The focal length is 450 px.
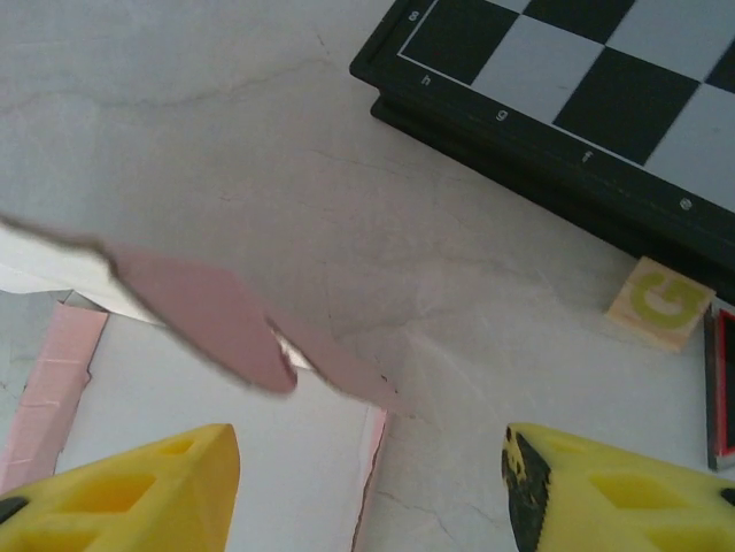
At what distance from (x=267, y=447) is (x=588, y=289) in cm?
18.0

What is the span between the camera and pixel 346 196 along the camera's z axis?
0.254 metres

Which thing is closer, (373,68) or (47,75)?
(373,68)

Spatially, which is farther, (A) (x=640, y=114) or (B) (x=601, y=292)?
(B) (x=601, y=292)

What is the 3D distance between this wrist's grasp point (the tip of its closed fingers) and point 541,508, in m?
0.034

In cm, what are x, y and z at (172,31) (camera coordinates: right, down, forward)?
(-13.5, -17.6, 31.9)

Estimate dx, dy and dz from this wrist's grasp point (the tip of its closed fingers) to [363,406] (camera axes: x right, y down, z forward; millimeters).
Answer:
(-1, 30, 137)

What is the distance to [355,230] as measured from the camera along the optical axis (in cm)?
24.8

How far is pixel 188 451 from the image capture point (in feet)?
0.256

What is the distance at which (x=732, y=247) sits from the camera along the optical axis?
160 millimetres

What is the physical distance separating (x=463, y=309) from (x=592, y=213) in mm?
74

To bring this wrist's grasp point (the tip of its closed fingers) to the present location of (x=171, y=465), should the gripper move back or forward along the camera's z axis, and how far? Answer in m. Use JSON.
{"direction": "back", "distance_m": 0.019}

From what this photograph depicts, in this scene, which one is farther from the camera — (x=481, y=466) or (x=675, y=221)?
(x=481, y=466)

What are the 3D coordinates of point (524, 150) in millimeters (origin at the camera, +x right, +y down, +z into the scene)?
(68, -54, 189)

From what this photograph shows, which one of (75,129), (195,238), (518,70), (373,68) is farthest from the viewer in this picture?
(75,129)

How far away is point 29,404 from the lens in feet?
0.851

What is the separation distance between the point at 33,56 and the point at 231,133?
212mm

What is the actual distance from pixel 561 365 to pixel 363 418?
0.322 feet

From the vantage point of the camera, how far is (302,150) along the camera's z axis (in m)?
0.268

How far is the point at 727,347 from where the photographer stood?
0.601 ft

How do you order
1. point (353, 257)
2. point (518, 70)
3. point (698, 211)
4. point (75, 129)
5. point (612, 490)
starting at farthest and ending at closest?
point (75, 129) → point (353, 257) → point (518, 70) → point (698, 211) → point (612, 490)

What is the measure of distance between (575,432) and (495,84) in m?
0.158

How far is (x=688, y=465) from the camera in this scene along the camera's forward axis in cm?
18.5

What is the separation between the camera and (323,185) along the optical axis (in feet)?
0.852

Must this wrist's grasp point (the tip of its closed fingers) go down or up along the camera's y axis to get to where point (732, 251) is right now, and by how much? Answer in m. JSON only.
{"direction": "up", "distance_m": 0.045}

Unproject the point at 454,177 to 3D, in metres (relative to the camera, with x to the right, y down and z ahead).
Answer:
(0.049, -0.053, 0.238)

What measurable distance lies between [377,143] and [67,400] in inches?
9.79
